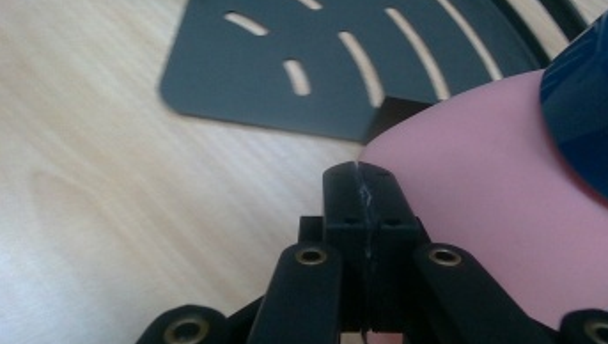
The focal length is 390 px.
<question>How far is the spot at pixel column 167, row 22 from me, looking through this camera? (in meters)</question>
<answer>Roughly 0.213 m</answer>
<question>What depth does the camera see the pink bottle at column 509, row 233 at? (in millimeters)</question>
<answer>Roughly 89 mm</answer>
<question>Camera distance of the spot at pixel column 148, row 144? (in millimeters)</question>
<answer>Roughly 179 mm</answer>
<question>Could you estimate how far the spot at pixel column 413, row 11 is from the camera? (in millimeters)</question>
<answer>Roughly 244 mm</answer>
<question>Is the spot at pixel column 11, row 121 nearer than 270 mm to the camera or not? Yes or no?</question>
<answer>Yes</answer>
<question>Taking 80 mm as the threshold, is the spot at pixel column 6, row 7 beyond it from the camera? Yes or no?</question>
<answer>Yes</answer>
